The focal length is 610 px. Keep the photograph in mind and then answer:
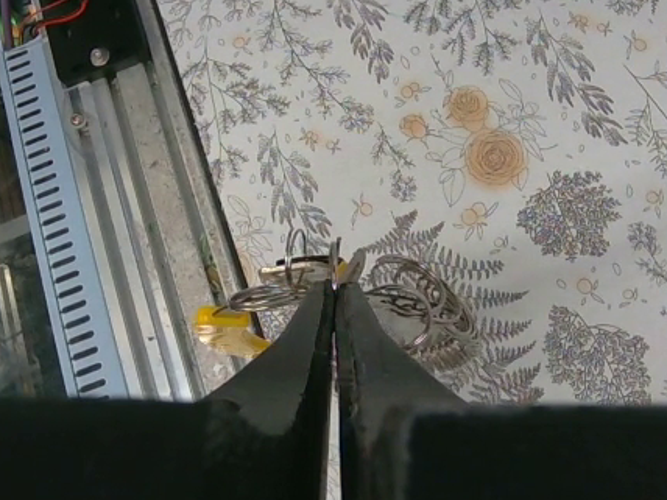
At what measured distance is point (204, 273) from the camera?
0.407 meters

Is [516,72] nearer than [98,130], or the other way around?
[516,72]

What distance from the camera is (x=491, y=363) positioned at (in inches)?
14.59

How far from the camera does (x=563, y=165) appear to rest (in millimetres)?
389

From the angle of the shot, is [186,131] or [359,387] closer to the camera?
[359,387]

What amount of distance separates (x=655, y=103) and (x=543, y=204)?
102 millimetres

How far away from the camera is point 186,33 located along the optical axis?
44.8cm

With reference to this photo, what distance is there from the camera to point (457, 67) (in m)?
0.413

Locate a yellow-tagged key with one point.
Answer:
(226, 327)

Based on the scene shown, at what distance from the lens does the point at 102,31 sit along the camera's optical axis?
44.5 centimetres

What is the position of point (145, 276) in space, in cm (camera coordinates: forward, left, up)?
(41.4, 12.6, -1.8)

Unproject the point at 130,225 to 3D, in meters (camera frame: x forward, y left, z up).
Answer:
(0.422, 0.140, 0.017)

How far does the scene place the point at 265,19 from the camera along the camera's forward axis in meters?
0.442

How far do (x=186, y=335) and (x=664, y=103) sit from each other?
13.63 inches

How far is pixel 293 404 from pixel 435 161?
341mm

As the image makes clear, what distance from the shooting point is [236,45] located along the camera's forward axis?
440 mm

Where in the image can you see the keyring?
(426, 299)

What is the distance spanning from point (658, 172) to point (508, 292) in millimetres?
123
